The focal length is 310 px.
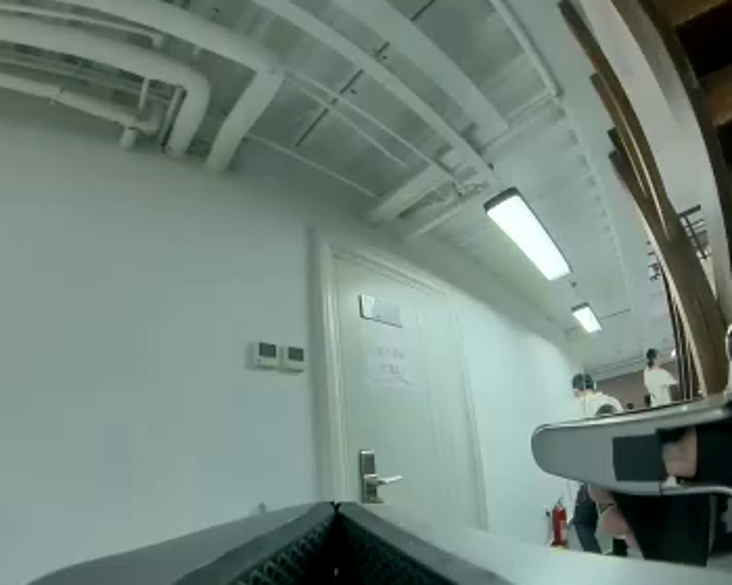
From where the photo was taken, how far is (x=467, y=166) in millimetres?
1556

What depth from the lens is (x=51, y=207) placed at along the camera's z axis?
709 millimetres

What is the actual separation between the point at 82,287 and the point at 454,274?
2296 millimetres

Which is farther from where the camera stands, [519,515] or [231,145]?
[519,515]

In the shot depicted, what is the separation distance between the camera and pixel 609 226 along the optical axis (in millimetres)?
2571

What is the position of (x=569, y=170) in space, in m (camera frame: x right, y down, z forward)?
(1.414, -0.890, 2.036)

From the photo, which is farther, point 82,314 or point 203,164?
point 203,164

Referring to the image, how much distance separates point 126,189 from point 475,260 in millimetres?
2734

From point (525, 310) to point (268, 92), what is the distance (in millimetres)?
3643

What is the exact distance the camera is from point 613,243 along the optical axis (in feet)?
9.166

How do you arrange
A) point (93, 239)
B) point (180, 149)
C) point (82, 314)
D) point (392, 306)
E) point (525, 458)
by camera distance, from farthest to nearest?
point (525, 458)
point (392, 306)
point (180, 149)
point (93, 239)
point (82, 314)

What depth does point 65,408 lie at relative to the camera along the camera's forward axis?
0.556 metres

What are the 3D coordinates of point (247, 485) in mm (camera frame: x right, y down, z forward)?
(-356, 582, 798)

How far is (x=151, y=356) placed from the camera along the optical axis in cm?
77.5

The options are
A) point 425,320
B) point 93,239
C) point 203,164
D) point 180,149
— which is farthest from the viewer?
point 425,320

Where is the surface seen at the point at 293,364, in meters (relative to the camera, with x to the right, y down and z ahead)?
(-0.261, 0.259, 1.100)

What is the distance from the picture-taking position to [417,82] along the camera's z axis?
54.69 inches

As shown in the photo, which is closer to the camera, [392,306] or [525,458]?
[392,306]

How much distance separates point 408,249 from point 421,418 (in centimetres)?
107.5

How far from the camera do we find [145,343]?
776 millimetres

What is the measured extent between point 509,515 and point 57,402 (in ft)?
8.632

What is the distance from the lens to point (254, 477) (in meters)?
0.825

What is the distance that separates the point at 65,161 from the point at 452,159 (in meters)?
1.588
